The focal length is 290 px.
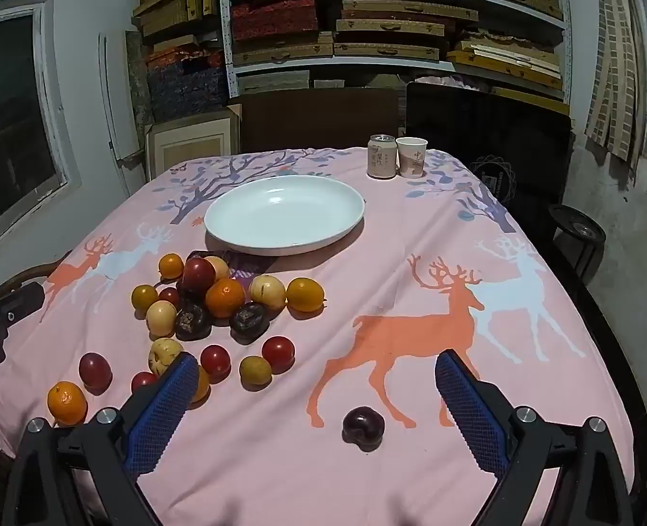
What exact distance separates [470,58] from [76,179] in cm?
207.0

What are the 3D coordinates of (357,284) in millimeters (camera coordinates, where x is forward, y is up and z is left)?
(347, -25, -40)

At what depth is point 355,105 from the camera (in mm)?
1334

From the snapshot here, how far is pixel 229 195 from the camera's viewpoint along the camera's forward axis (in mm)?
511

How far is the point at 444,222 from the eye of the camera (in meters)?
0.437

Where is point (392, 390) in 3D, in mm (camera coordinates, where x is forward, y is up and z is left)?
(237, -112, -61)

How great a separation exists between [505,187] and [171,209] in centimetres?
154.6

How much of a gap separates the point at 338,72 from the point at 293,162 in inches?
38.34

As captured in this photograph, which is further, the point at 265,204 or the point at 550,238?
the point at 550,238

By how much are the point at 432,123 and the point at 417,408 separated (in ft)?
4.519

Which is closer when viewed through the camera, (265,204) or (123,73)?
(265,204)

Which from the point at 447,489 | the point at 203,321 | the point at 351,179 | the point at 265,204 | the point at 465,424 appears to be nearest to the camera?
the point at 465,424

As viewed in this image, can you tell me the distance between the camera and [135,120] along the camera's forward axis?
139.0 cm

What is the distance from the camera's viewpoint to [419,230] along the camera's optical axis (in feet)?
1.425

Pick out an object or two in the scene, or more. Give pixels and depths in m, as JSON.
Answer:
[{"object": "lone dark plum", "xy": [363, 425], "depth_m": 0.192}, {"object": "pink deer-print cloth", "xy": [413, 289], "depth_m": 0.342}]

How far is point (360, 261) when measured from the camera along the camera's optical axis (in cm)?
38.4

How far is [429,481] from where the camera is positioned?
0.163 m

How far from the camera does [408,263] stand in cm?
35.7
